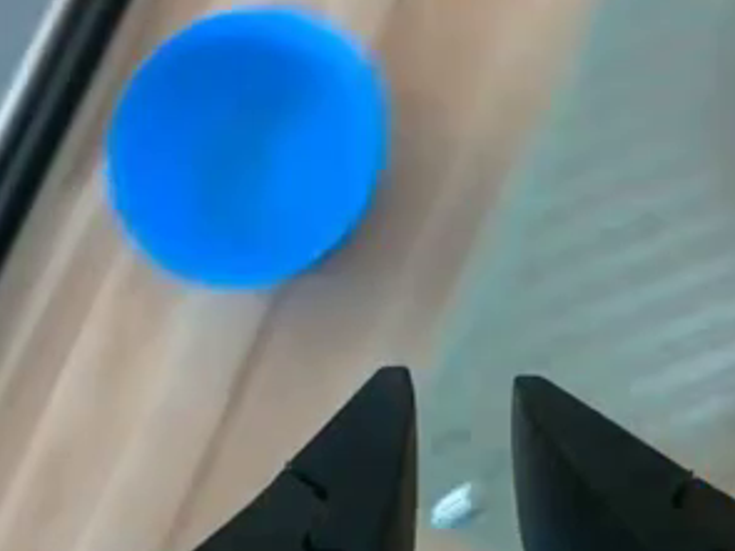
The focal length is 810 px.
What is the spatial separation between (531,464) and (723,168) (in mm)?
153

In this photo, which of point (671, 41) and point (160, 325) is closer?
point (671, 41)

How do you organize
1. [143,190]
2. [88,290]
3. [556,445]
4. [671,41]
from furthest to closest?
[88,290] > [143,190] > [671,41] > [556,445]

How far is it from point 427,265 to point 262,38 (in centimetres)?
12.4

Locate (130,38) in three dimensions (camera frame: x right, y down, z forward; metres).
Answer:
(-0.120, -0.120, 0.411)

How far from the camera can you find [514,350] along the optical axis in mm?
217

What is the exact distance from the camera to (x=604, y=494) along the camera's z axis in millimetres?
71

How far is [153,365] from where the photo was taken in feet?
1.26

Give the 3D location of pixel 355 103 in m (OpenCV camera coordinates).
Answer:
(-0.005, -0.074, 0.346)

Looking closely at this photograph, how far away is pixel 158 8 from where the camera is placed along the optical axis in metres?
0.41

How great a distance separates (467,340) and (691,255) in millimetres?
64

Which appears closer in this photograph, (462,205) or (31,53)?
(462,205)

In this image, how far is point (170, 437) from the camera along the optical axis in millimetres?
377

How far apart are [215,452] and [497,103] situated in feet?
0.67

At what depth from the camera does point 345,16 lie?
0.39 m

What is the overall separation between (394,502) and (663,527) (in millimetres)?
23

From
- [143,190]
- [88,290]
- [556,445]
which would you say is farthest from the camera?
[88,290]

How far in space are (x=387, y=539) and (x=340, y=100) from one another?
308mm

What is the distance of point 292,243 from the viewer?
0.37 metres

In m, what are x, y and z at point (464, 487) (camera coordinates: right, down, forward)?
(0.026, 0.056, 0.215)

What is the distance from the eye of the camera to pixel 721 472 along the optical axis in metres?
0.20

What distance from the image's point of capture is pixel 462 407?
8.58 inches

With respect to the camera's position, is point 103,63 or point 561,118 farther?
point 103,63
